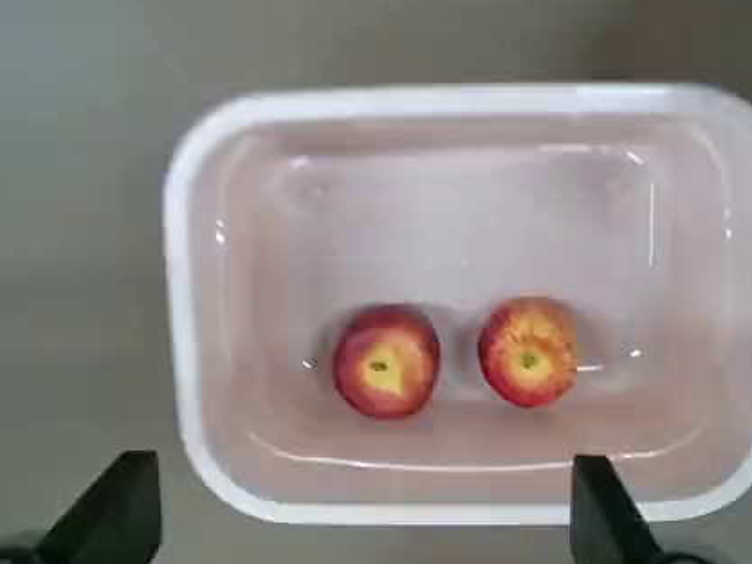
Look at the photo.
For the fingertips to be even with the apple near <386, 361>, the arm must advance 293 millimetres.
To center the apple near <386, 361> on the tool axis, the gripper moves 10 millimetres left and 68 millimetres down.
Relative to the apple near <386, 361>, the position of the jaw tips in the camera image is lower.
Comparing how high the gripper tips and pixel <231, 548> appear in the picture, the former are higher.
